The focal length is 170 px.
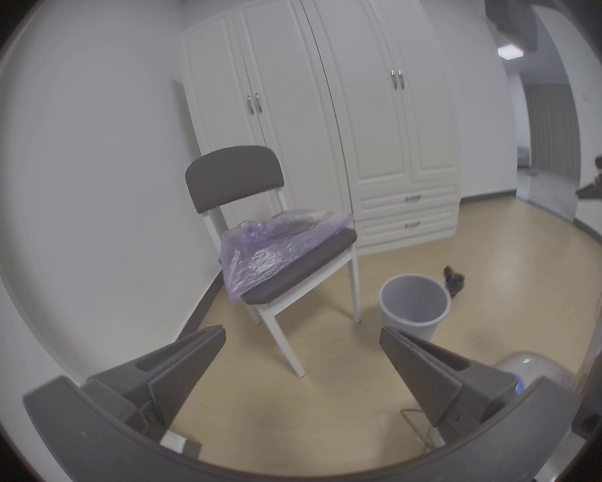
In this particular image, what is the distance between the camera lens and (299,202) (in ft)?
3.30

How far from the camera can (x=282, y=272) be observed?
0.40 metres

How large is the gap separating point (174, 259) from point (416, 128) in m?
1.54

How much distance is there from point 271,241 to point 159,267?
70.1 centimetres

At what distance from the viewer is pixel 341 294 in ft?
2.90

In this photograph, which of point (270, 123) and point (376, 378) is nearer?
point (376, 378)

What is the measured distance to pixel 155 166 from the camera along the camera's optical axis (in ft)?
2.48

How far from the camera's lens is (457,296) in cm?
62.5

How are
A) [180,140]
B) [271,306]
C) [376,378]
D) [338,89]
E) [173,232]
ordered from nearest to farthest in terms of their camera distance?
[271,306] → [376,378] → [338,89] → [173,232] → [180,140]

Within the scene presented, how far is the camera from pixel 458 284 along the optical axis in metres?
0.57

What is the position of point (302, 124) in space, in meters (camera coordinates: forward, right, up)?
(0.816, 0.005, 0.614)

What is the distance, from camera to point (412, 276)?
552mm

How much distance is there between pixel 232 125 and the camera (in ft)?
2.69

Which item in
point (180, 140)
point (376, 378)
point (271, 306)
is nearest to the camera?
point (271, 306)

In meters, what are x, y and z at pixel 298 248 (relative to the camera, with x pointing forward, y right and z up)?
(0.431, -0.007, -0.018)

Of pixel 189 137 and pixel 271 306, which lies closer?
pixel 271 306

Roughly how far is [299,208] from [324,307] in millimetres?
572

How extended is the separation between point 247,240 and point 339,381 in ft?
1.87

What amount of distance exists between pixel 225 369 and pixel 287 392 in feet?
1.00

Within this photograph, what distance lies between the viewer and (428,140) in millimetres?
793

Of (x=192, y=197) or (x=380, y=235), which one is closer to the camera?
(x=192, y=197)

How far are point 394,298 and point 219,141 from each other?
1162 mm

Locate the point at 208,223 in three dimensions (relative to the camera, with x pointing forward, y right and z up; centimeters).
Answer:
(60.3, -34.4, 6.5)
